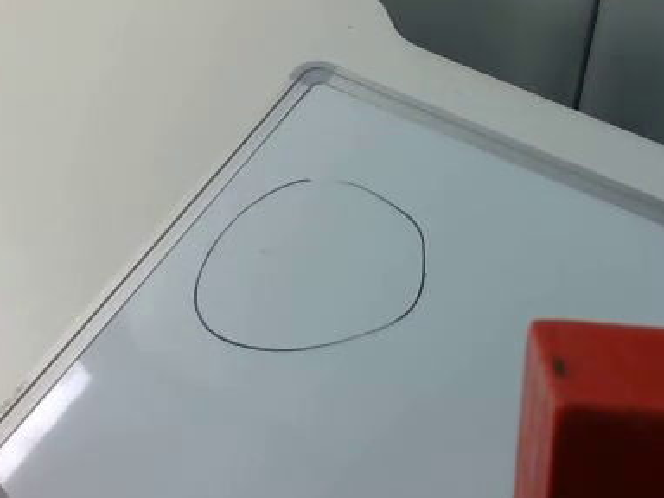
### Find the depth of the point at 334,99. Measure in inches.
Somewhere near 27.5 inches.

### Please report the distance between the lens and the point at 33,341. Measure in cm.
The camera is 59.9 centimetres from the point at 33,341.

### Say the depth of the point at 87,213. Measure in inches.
25.8 inches or so.

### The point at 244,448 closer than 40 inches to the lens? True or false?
True

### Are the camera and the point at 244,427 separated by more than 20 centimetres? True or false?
True

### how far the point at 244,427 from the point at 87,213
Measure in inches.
It's about 7.4 inches.

